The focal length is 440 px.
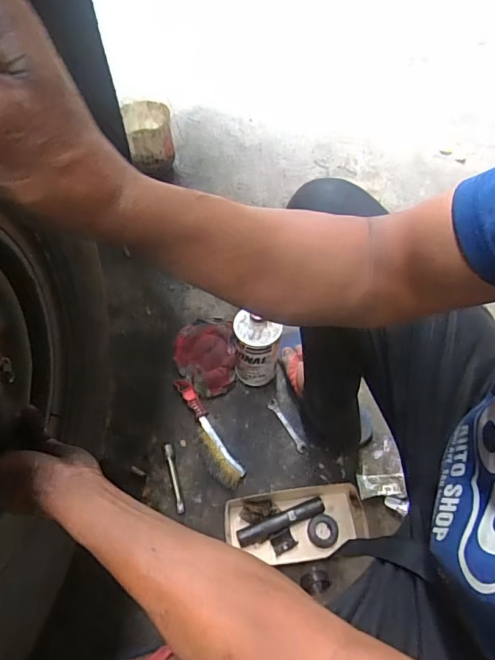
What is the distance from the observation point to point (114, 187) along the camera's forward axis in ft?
0.699

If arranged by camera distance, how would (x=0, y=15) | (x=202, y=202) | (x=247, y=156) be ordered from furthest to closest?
(x=247, y=156) → (x=202, y=202) → (x=0, y=15)

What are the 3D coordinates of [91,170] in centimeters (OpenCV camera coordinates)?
(-7.2, -7.4, 20.1)

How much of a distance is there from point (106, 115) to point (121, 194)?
53.4 cm

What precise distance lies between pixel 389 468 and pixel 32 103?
79.0 cm

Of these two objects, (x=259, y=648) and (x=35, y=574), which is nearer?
(x=259, y=648)

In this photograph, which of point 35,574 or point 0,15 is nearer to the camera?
point 0,15

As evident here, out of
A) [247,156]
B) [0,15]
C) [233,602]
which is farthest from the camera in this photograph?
[247,156]

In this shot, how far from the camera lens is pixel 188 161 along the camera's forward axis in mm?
1265

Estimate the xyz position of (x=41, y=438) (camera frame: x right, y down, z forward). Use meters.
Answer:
(-0.195, 0.103, 0.413)

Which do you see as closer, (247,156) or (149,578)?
(149,578)

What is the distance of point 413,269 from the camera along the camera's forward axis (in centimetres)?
32.0

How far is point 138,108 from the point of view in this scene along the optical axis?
1.153 meters

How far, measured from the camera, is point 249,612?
28.6 cm

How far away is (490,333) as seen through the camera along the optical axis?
19.09 inches

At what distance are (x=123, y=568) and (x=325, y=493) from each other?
0.522 m

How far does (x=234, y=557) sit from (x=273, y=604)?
45 mm

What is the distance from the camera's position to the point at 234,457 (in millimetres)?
807

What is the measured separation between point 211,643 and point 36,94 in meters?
0.319

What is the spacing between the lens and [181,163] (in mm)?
1264

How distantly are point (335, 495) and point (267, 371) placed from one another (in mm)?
254

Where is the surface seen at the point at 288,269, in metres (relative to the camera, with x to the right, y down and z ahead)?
(0.029, -0.042, 0.304)

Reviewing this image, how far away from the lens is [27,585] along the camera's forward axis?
49.7 cm
